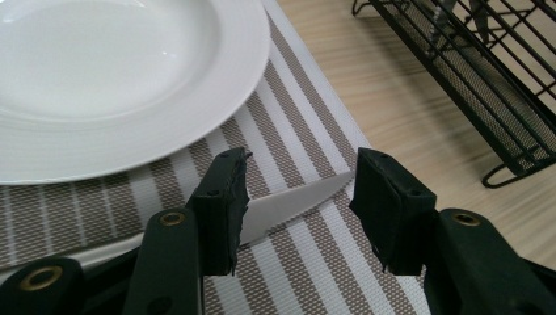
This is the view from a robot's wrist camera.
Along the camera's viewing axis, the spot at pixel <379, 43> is 0.262 m out.
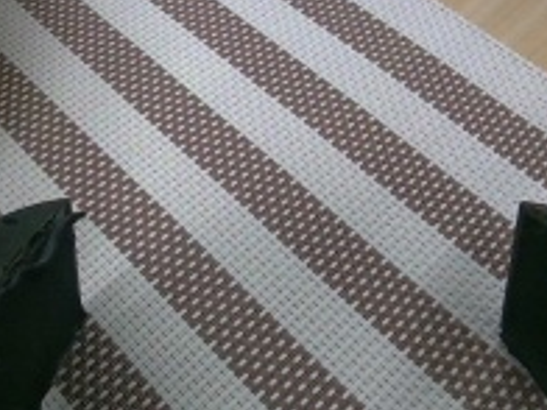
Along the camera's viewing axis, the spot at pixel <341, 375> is 0.100 m out.
